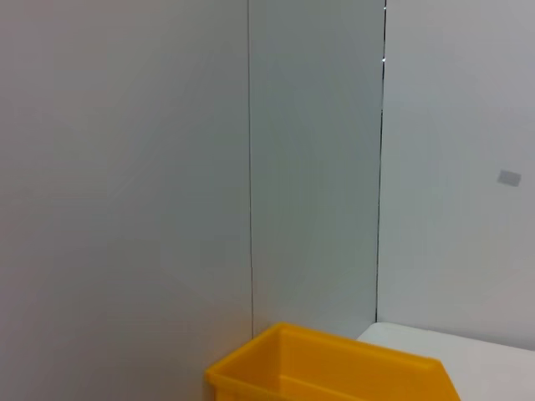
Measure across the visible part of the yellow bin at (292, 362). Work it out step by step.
True span ≈ 21.3 cm
Edge pixels: (219, 362), (440, 362)
Apparent span = 440 - 219 = 221 px
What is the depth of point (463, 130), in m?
0.795
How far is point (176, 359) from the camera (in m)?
0.447
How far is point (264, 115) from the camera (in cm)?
53.0
